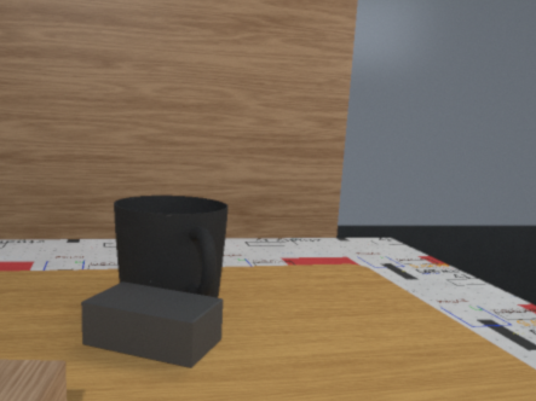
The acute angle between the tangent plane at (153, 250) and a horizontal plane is 86°.
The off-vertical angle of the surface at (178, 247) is 3°.
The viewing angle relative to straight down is 81°.
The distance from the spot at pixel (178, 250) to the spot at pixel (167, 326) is 0.09 m.
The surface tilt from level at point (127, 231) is 87°.
